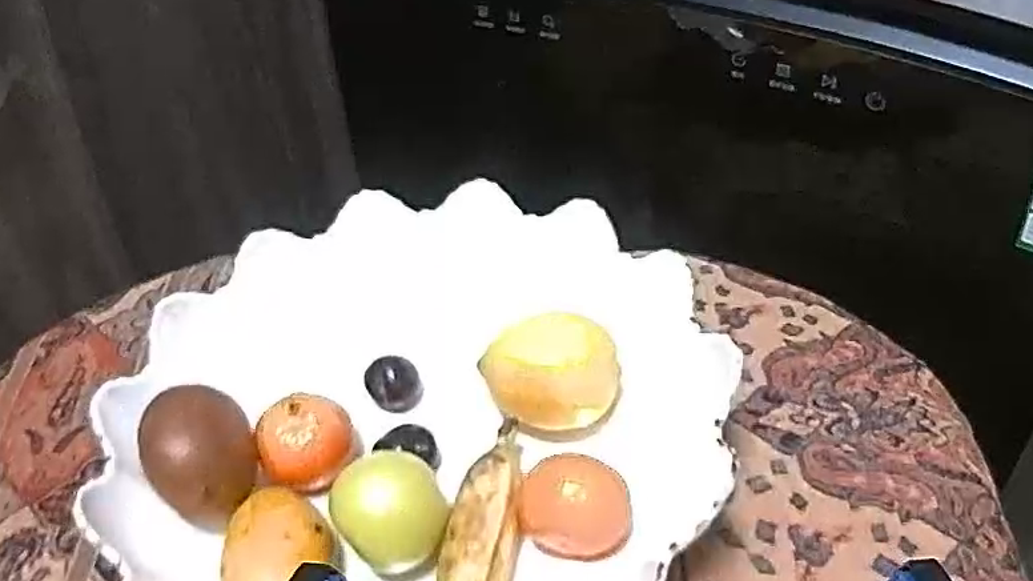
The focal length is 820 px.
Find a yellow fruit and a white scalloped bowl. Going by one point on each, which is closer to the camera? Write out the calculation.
Yellow fruit: at (549, 372), depth ≈ 35.1 cm
White scalloped bowl: at (305, 312), depth ≈ 40.8 cm
Comparison: 35.1 < 40.8
Closer: yellow fruit
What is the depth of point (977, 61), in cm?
37.8
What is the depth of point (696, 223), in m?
0.548
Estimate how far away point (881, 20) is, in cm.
39.8
